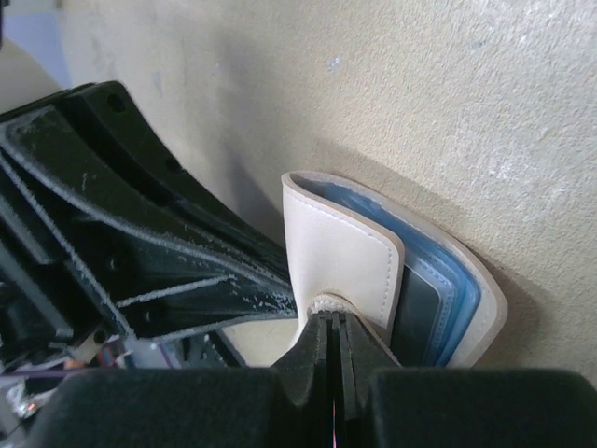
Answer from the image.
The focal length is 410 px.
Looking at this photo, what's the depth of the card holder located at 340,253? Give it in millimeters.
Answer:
about 133 millimeters
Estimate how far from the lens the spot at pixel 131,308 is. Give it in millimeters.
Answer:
about 181 millimeters
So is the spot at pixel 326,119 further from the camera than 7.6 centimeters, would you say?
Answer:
yes
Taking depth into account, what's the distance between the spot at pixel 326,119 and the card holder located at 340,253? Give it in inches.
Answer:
about 1.8 inches
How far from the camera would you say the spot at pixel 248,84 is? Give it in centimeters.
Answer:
about 17.3 centimeters
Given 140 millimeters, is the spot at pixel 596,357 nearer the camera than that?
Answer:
yes
